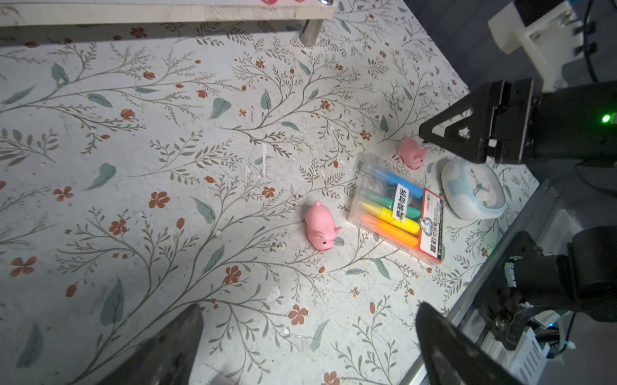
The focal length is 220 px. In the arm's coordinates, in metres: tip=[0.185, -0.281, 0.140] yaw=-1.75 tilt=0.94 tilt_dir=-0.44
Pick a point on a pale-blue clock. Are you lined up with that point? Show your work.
Pale-blue clock: at (472, 190)
Going straight down, the gripper lands at: (260, 308)
Error right in the image: about 0.292 m
Error up in the image: about 0.143 m
Image right, in the arm's axes = (cos(yaw), sin(yaw)) = (cos(-1.75), sin(-1.75)) = (-0.178, -0.984)
Image up, in the arm's axes = (-sin(yaw), cos(yaw)) = (0.984, -0.178)
Move = error right * image right + error up * image up = 0.292 * (-0.178, -0.984) + 0.143 * (0.984, -0.178) = (0.089, -0.313) m
New position = tip + move = (0.185, -0.281) + (0.089, -0.313) = (0.274, -0.594) m
Length of the move = sqrt(0.089^2 + (-0.313)^2) = 0.325 m
Lined up (within 0.02 m)? 0.325 >= 0.02, so no
